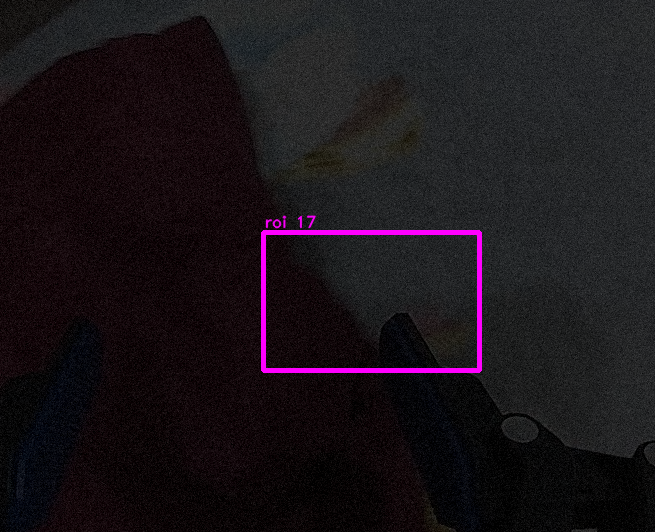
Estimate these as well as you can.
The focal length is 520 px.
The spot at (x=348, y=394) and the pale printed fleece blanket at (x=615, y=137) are 128mm apart.
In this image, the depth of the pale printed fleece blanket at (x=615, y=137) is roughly 164mm.
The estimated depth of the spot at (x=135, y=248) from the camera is 189mm.
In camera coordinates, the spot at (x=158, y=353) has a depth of 166mm.
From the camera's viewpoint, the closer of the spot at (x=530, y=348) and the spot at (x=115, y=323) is the spot at (x=530, y=348).
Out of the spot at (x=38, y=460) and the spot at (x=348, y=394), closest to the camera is the spot at (x=38, y=460).
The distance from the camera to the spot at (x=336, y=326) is 162mm.
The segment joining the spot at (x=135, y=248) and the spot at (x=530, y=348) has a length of 144mm.
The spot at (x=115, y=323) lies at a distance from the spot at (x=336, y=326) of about 81mm.
